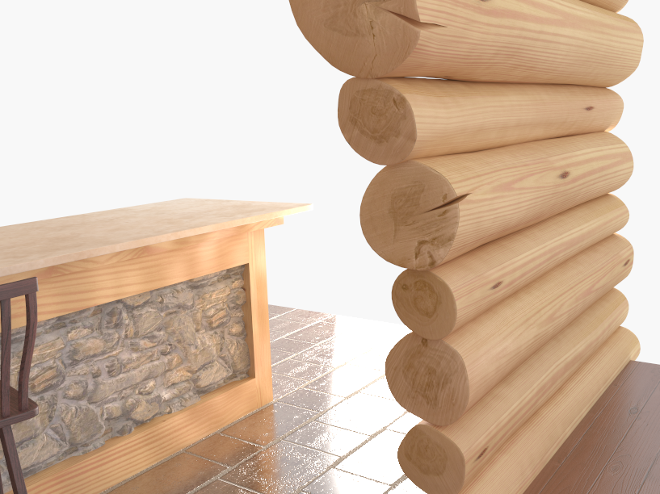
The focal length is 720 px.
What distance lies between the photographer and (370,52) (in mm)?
2587

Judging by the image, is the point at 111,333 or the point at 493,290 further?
the point at 111,333

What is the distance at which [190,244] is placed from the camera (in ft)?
12.8

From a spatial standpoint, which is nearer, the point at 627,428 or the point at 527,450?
the point at 527,450

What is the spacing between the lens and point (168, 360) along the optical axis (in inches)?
157

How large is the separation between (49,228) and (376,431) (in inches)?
86.1

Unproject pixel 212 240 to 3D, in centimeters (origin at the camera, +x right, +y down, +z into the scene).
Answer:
(-67, -4, 406)

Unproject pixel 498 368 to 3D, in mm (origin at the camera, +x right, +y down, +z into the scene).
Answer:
(760, 549, 3268)

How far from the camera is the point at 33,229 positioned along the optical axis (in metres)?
3.98

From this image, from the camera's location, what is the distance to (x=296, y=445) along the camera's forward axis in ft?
13.3

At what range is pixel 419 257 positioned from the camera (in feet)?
9.65

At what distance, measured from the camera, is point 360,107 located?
9.14 ft

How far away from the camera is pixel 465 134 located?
3.13 m

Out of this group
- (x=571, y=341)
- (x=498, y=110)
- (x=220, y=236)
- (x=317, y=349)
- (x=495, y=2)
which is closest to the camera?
(x=495, y=2)

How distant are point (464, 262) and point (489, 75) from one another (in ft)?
2.95

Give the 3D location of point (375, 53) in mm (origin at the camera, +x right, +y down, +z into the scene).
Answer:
(164, -702, 2581)

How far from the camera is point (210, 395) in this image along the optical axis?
4279 mm

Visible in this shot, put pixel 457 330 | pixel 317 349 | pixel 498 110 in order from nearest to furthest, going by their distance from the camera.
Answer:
pixel 457 330 < pixel 498 110 < pixel 317 349

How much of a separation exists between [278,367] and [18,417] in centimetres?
297

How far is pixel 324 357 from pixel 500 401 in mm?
2174

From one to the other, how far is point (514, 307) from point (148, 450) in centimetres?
206

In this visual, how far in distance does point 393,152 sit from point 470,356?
0.94 metres

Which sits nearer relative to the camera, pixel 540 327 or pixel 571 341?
pixel 540 327
